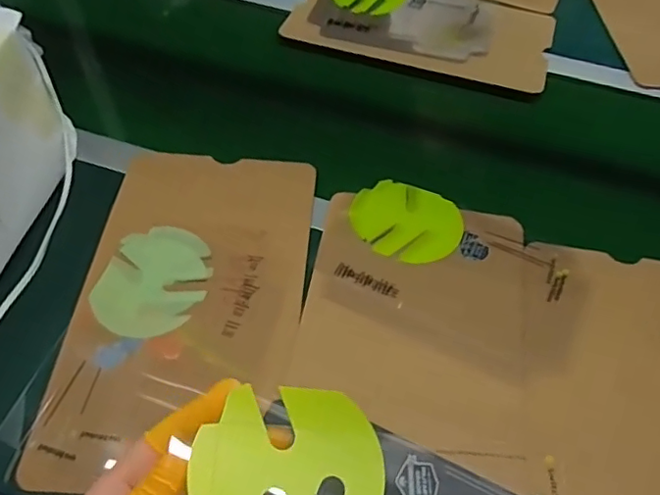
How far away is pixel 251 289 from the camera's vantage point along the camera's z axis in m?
0.491

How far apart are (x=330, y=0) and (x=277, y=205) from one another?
0.368m

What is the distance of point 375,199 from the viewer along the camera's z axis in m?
0.552

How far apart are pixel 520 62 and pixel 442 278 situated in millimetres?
357

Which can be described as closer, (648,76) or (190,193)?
(190,193)

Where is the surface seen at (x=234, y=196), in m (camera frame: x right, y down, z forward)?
(-0.091, -0.048, 0.546)

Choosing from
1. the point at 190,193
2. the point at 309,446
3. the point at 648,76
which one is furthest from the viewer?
the point at 648,76

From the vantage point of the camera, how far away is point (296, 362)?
0.450 m

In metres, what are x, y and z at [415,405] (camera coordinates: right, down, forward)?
(0.067, 0.124, 0.429)

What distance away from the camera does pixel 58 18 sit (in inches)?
35.79

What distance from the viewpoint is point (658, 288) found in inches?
19.16

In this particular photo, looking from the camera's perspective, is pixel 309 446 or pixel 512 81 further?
pixel 512 81

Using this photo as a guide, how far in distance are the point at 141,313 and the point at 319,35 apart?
1.421 ft

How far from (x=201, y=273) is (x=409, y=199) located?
213 millimetres

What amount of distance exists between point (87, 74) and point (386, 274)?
2.487 ft

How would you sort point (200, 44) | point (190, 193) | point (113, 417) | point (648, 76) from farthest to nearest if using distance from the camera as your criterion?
point (200, 44) > point (648, 76) > point (190, 193) > point (113, 417)

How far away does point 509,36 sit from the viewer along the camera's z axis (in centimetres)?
73.4

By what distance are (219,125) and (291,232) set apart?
631mm

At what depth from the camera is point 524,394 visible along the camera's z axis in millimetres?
434

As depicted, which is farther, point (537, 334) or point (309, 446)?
point (537, 334)

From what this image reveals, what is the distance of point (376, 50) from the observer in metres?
0.725

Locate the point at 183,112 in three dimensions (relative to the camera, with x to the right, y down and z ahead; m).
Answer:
(-0.273, -0.252, 1.072)

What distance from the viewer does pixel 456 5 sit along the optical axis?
0.776 metres
